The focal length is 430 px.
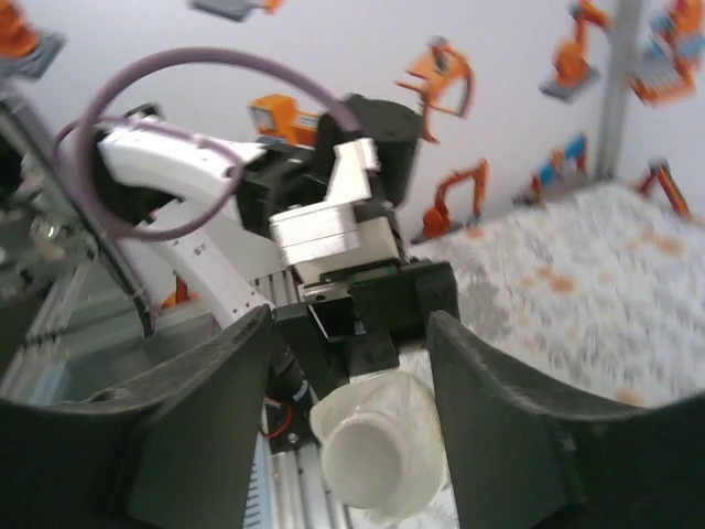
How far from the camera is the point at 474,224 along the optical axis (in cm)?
98.1

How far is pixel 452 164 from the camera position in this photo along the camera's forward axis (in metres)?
0.88

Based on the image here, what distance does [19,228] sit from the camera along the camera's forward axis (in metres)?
1.13

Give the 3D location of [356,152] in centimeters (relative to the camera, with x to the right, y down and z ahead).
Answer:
(0.1, -5.4, 21.4)

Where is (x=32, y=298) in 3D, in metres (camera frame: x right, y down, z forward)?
(-0.810, 0.089, 1.079)

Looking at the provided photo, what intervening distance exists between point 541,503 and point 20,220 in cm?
138.6

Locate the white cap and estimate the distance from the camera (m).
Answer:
(369,461), 0.148 m

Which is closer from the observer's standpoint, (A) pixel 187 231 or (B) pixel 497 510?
(B) pixel 497 510

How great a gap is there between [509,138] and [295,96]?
44.0 centimetres

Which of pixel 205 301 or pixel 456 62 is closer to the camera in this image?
pixel 205 301

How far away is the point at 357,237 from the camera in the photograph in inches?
8.33

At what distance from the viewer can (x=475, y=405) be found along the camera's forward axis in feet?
0.30

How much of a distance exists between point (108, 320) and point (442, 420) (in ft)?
3.16

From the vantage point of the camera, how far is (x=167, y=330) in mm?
851

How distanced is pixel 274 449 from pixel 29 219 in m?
0.97

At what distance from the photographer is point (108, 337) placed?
86.7cm

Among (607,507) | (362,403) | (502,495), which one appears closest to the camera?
(607,507)

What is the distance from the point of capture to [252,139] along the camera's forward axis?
763mm
